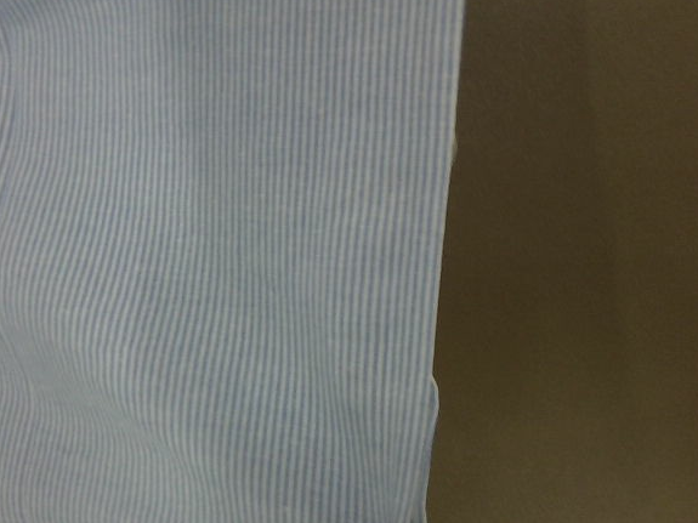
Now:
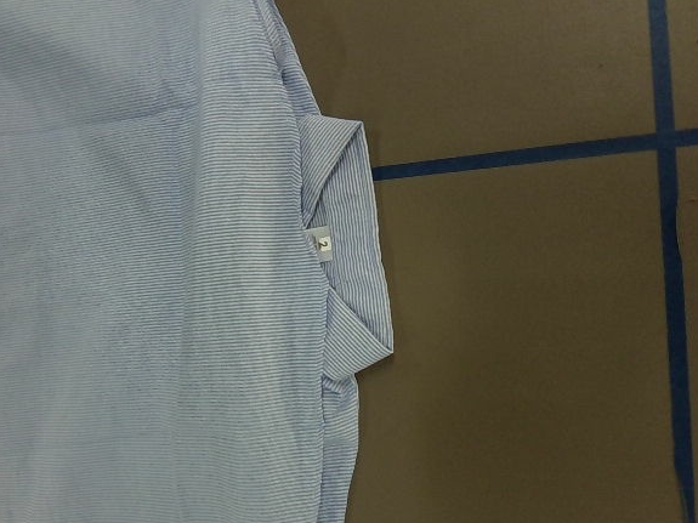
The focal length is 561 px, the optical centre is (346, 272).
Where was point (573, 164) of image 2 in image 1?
out of view
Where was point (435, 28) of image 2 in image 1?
out of view
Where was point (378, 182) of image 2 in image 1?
out of view
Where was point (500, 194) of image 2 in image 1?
out of view
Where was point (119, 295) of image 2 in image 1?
out of view
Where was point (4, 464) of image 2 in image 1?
out of view
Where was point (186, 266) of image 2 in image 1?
out of view
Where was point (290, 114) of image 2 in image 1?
out of view
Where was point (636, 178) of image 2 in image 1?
out of view
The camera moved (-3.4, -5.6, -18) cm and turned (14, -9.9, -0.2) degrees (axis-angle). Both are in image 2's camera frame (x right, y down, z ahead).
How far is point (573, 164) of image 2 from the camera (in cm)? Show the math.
Match in image 1: out of view, so can't triangulate
Estimated depth ≈ 35.4 cm
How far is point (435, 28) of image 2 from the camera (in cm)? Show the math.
Match in image 1: out of view, so can't triangulate
Estimated depth ≈ 38.8 cm
